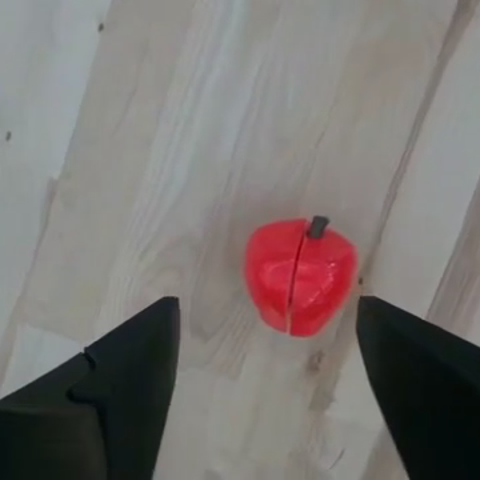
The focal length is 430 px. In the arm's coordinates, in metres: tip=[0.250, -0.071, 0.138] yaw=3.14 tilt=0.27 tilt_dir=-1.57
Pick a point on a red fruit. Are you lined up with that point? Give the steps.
Red fruit: pixel (299, 255)
Where the gripper would land: (254, 266)
Offset right in the picture ≈ 0.021 m
Offset up in the picture ≈ 0.006 m
Picture right, in the arm's axes = (cos(yaw), sin(yaw)) = (cos(3.14), sin(3.14)) = (-1.000, 0.002)
Picture up, in the arm's axes = (-sin(yaw), cos(yaw)) = (-0.002, -1.000)
Move = offset right × picture right + offset up × picture up = 0.021 × (-1.000, 0.002) + 0.006 × (-0.002, -1.000) = (-0.021, -0.006) m
Goal = tip + move = (0.250, -0.071) + (-0.021, -0.006) = (0.229, -0.077) m
Distance to move = √((-0.021)² + (-0.006)²) = 0.022 m
Lined up (within 0.02 m)? 0.022 ≥ 0.02, so no
